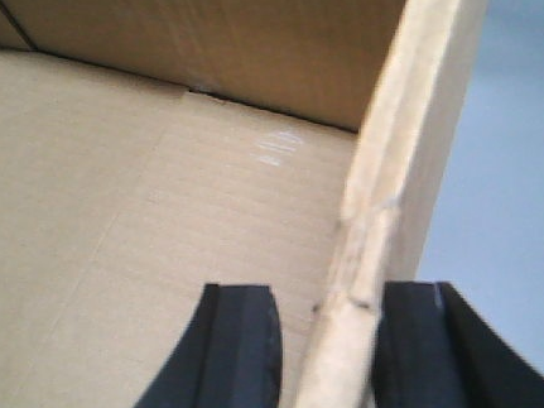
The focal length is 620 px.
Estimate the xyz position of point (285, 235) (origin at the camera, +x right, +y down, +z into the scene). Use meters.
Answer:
(0.007, 0.016, 0.312)

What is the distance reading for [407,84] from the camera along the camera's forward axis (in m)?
0.11

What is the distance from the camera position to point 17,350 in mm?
303

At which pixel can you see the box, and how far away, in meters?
[106,215], 0.322 meters

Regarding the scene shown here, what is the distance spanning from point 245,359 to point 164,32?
24.9cm

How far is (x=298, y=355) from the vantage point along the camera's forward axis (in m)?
0.32

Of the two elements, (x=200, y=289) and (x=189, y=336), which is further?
(x=200, y=289)

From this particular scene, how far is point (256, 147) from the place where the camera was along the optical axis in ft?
1.09

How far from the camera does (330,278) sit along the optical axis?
0.10 metres

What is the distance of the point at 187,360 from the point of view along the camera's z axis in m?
0.09

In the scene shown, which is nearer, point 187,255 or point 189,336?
point 189,336

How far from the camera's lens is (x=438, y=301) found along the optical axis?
0.328ft

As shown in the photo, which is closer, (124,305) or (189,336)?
(189,336)

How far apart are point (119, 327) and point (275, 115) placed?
133 millimetres

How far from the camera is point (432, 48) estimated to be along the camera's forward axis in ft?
0.36

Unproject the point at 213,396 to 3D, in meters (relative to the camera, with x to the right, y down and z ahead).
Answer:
(-0.007, 0.025, 0.084)

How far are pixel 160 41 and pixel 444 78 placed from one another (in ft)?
0.73

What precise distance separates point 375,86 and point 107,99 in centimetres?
16.4
